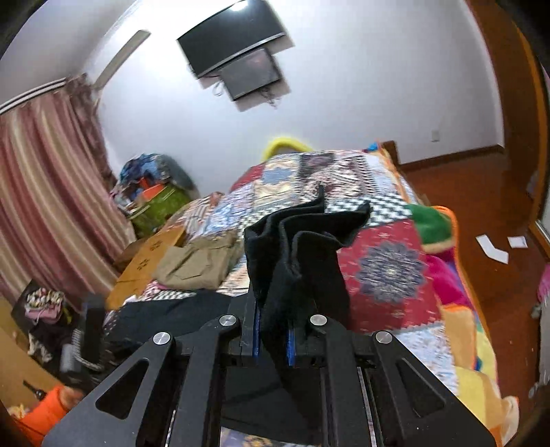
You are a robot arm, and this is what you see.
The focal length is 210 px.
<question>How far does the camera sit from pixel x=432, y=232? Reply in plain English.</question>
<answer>It's roughly 0.297 m from the lens.</answer>
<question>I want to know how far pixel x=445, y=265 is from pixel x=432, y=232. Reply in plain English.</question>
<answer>About 0.065 m, straight-line.</answer>
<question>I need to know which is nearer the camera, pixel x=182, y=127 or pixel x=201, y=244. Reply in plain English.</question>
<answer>Pixel x=201, y=244, I think.</answer>
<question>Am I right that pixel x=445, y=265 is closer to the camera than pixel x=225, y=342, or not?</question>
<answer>no</answer>
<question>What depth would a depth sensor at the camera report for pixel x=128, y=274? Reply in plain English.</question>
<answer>The camera is 0.865 m from pixel x=128, y=274.</answer>
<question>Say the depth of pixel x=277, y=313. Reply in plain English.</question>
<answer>Looks like 0.084 m.</answer>
